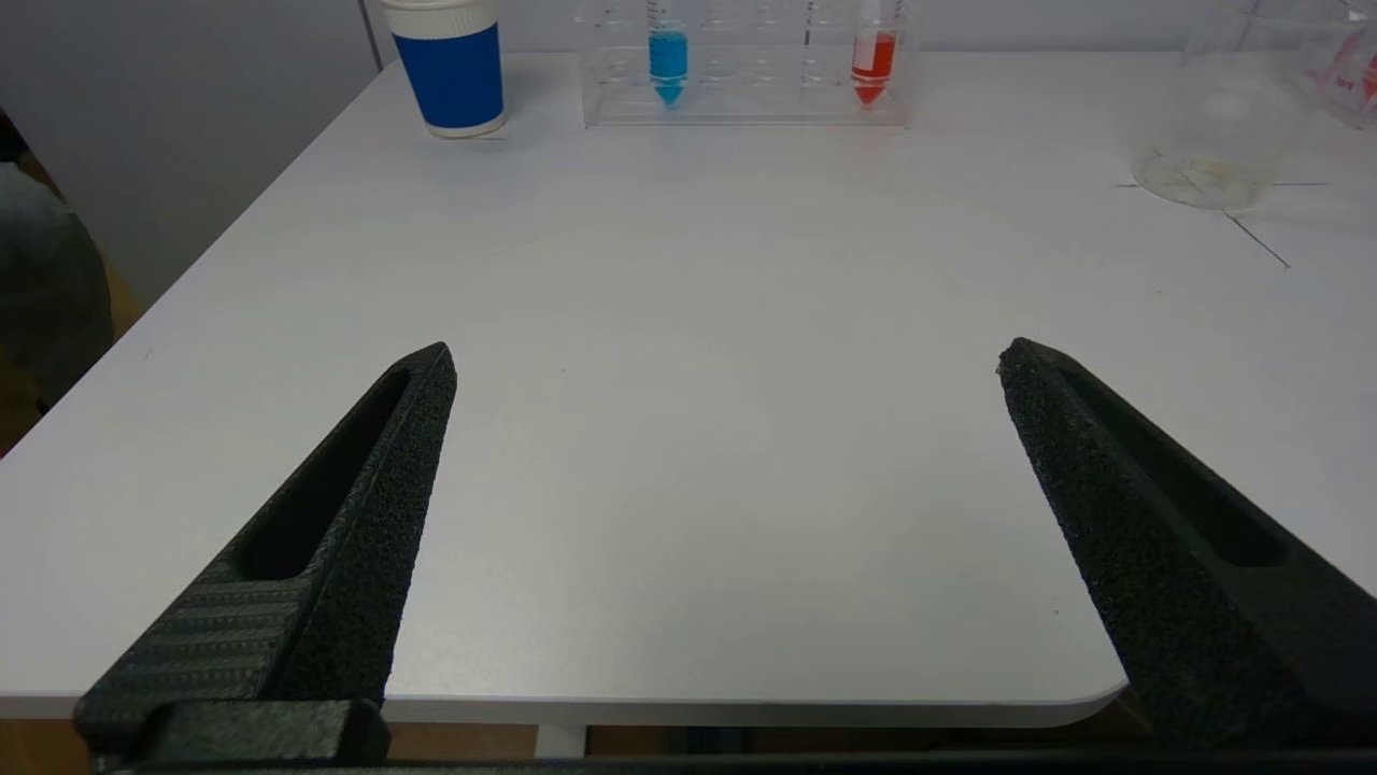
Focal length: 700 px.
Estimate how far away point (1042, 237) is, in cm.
40.1
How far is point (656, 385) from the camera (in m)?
0.311
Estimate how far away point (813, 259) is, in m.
0.384
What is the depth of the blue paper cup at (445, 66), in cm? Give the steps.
Real size ≈ 6.4 cm
Endpoints: (406, 69), (499, 63)
Apparent size = √((499 − 406)² + (69 − 63)²) = 93 px
Depth = focal length × real size ÷ apparent size = 700 × 6.4 ÷ 93 = 48.2 cm
